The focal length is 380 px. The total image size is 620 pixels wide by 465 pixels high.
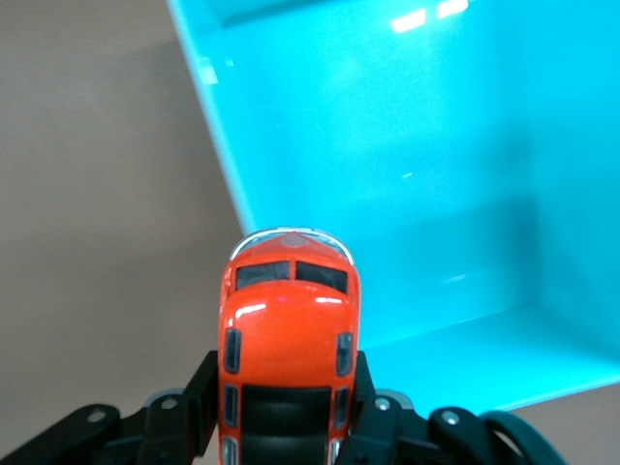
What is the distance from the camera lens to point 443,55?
0.931ft

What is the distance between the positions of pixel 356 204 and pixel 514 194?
0.452ft

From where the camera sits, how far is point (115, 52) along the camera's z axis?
0.267 metres

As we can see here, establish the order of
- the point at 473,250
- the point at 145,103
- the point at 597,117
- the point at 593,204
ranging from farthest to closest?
the point at 473,250, the point at 145,103, the point at 593,204, the point at 597,117

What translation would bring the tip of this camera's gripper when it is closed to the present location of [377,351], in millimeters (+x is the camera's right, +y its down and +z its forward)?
(71, 49, 183)

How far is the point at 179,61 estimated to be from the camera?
10.70 inches

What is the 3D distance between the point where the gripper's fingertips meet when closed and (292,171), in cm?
17.5

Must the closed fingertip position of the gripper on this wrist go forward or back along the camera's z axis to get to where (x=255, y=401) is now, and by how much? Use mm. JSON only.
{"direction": "back", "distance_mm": 52}

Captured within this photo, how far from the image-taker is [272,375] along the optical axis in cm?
11.1

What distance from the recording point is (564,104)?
255 millimetres

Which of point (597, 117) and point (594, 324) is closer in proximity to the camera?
point (597, 117)

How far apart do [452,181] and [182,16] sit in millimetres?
233

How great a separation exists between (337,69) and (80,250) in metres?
0.252

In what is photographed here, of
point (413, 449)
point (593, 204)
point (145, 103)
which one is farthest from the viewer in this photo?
point (145, 103)

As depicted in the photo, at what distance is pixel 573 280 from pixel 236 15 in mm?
324

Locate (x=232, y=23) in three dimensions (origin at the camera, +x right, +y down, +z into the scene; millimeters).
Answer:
(-57, -150, 266)

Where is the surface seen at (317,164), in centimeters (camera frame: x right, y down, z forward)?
(0.4, -5.6, 30.1)

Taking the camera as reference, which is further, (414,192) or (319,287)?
(414,192)

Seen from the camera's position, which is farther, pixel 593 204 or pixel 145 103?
pixel 145 103

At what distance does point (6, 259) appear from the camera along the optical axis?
30.3cm

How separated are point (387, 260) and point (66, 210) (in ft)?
0.878

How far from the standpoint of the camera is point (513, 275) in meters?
0.343

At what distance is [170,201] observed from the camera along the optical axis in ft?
0.985

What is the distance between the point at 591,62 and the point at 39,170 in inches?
15.25

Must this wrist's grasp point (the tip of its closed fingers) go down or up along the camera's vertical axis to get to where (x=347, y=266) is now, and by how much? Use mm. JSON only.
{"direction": "up", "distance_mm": 49}

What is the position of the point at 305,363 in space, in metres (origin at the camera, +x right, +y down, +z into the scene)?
(-0.002, 0.039, 0.112)

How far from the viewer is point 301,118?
290mm
